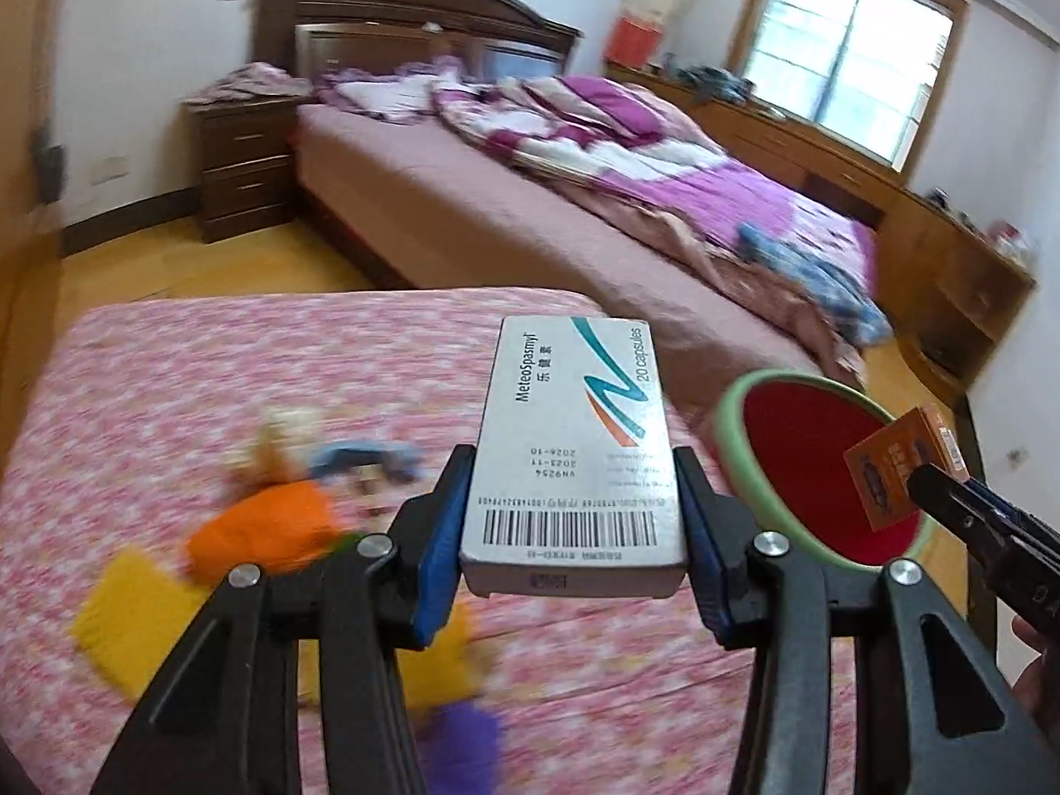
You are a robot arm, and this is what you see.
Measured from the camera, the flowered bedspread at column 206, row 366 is 28 centimeters away.
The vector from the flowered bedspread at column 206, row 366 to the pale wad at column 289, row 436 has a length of 16 centimeters.
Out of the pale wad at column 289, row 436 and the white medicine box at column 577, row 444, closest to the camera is the white medicine box.
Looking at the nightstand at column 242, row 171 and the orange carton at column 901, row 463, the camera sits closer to the orange carton.
